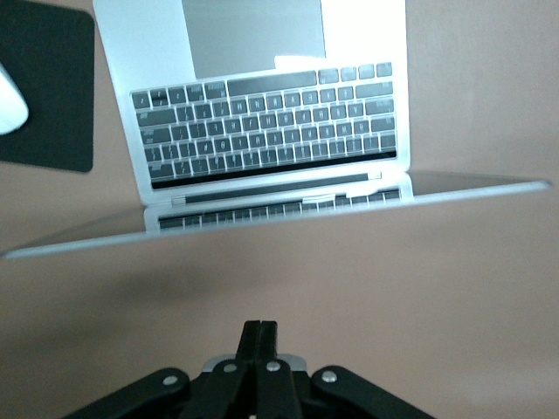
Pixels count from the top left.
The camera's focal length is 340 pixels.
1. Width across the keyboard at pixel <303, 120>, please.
about 101 mm
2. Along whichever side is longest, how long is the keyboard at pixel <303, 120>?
about 272 mm
